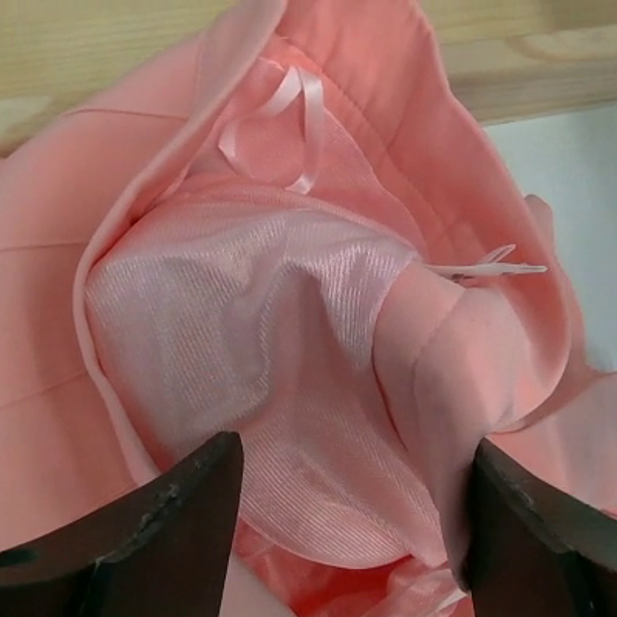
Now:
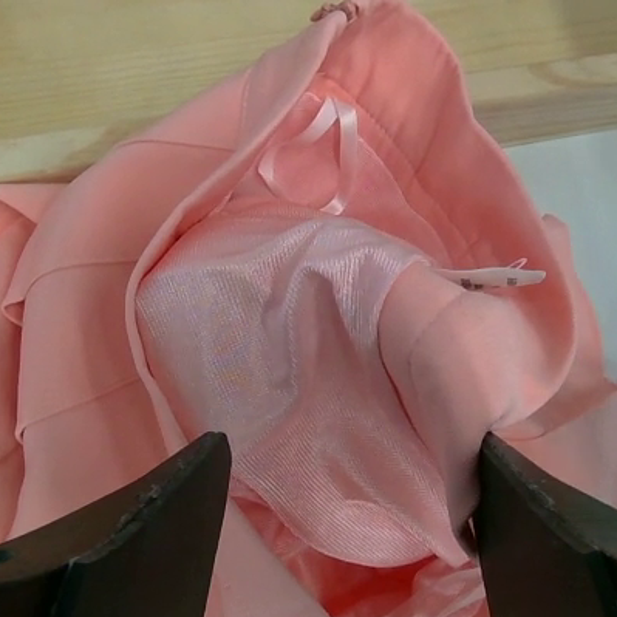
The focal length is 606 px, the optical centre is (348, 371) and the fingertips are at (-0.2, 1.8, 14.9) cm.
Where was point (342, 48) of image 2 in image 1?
[306, 10]
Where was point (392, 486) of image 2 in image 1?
[369, 489]
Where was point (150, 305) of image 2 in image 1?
[101, 294]
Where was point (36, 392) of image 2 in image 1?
out of view
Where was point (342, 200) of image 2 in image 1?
[309, 178]
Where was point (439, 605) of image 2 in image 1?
[415, 605]
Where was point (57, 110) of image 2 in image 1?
[2, 81]
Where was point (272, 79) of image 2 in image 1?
[228, 41]
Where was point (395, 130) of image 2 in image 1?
[365, 103]
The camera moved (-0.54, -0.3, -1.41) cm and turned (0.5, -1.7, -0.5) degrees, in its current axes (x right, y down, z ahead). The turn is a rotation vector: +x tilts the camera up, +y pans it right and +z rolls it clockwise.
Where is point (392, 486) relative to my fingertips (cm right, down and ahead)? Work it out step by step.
Match in image 1: (369, 489)
Lens distortion: small
Without the rotation = (369, 489) rotated by (-0.5, 1.7, 0.5) degrees = (386, 495)
Parallax in y = 495 - 486 = 9 px, too small to triangulate
Estimated depth ≈ 15.8 cm
Right of the camera = (x - centre x) * depth / focal length = (392 - 348) * 15.8 / 606 = 1.1 cm
Down from the camera = (y - centre y) * depth / focal length = (486 - 371) * 15.8 / 606 = 3.0 cm
From the fingertips = (right, down, depth) - fingertips = (1.1, 3.0, 15.8) - (-0.2, 1.8, 14.9) = (1.3, 1.2, 0.9) cm
Between the fingers? maybe
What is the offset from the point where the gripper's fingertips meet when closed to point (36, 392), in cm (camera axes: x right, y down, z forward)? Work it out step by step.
Match in image 1: out of view, so can't triangulate
Estimated depth ≈ 20.9 cm
Right of the camera = (x - centre x) * depth / focal length = (36 - 348) * 20.9 / 606 = -10.8 cm
Down from the camera = (y - centre y) * depth / focal length = (392 - 371) * 20.9 / 606 = 0.7 cm
From the fingertips = (right, down, depth) - fingertips = (-10.8, 0.7, 20.9) - (-0.2, 1.8, 14.9) = (-10.6, -1.1, 6.0) cm
Between the fingers? no
